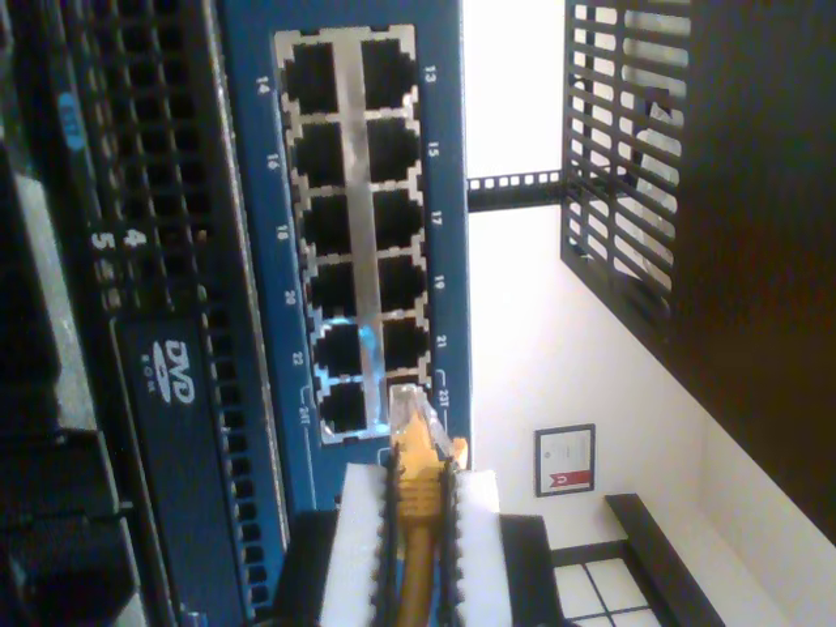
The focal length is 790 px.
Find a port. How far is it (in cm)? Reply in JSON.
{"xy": [393, 144], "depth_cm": 15.6}
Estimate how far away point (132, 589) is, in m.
0.170
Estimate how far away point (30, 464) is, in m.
0.156
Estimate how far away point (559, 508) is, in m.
5.218
